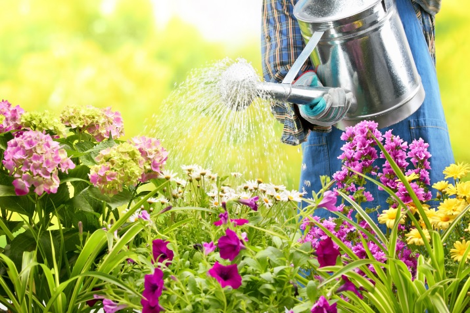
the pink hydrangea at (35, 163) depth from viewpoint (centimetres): 147.4
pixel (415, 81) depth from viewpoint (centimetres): 218.9
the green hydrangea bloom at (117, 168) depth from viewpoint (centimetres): 151.6
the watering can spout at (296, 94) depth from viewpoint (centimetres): 196.7
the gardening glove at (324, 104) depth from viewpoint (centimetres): 207.5
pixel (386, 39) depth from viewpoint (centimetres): 210.4
